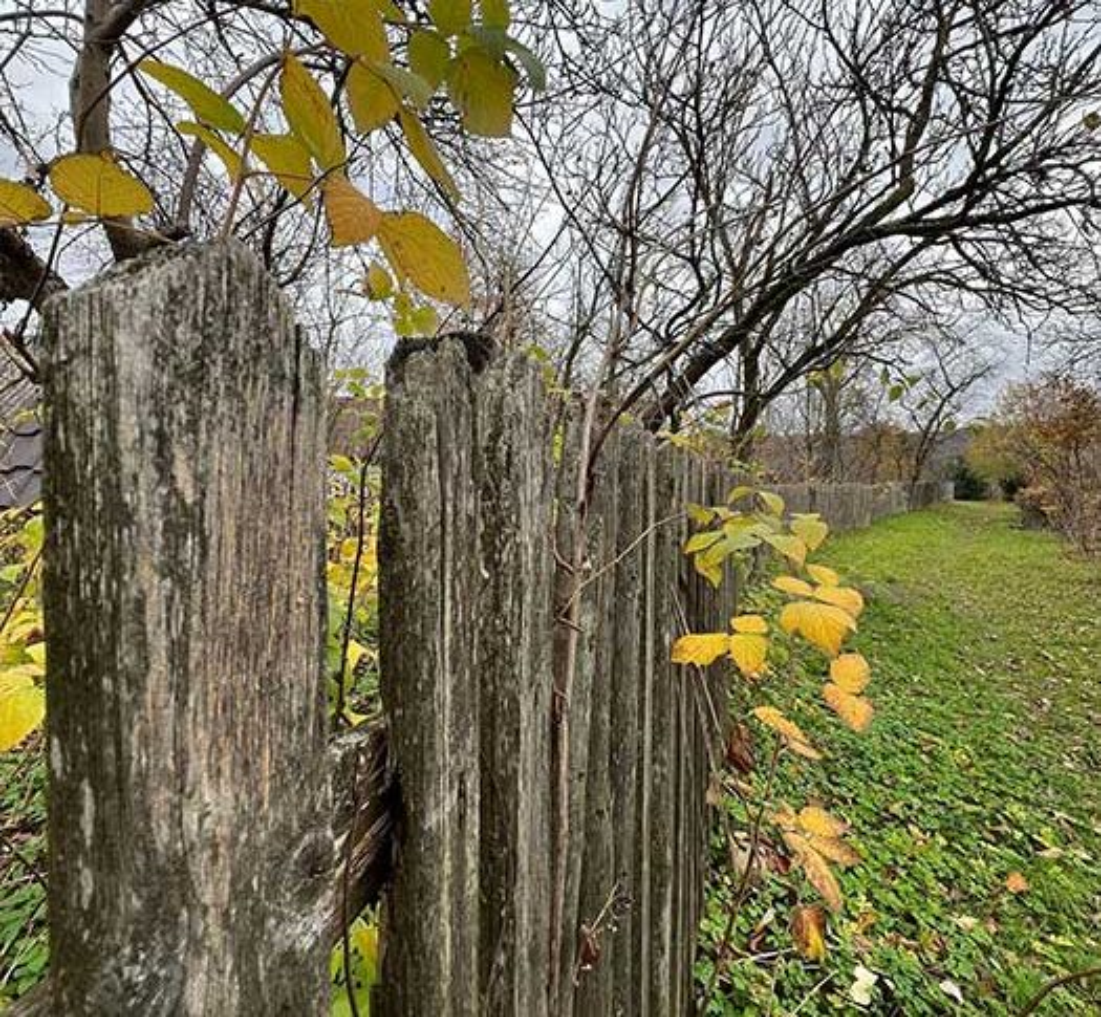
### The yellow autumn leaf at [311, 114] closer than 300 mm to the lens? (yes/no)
no

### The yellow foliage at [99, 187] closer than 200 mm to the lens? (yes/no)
no

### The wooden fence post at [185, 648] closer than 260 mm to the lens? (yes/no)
no

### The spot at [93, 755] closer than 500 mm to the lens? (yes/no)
yes

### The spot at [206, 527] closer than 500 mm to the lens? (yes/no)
yes

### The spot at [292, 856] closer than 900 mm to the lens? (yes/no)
yes

